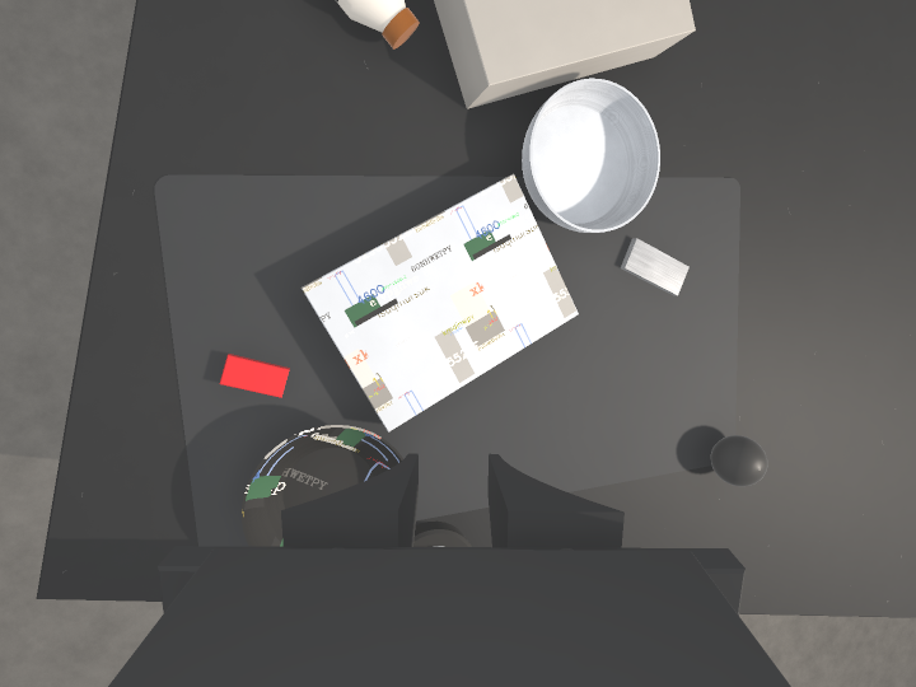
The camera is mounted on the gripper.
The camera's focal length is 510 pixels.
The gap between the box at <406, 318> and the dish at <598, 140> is 0.4 in.
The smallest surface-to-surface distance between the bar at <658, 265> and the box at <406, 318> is 3.1 in.
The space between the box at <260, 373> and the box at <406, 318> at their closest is 1.8 in.
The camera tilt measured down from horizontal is 72 degrees.
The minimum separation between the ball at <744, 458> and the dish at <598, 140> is 10.9 in.
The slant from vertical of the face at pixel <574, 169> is 90 degrees.
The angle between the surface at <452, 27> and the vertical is 0 degrees.
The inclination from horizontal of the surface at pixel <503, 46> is 0 degrees.
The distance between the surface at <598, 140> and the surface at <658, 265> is 5.7 in.
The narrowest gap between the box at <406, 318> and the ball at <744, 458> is 9.5 in.
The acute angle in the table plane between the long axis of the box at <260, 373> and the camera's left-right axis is 17 degrees.
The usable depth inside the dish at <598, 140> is 1.4 in.
